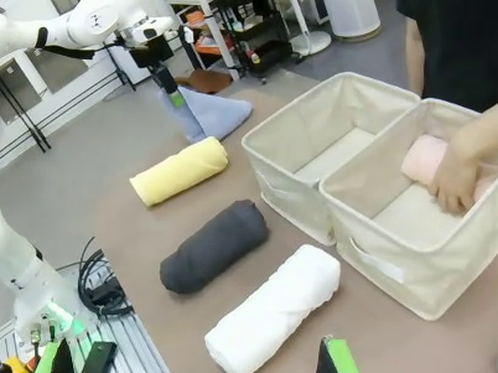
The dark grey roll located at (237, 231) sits 76.4cm from the camera.
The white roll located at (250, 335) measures 7.8cm across.
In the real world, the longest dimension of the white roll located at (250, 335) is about 21.9cm.
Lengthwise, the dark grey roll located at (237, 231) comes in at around 20.7cm.
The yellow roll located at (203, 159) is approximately 7.6cm in width.
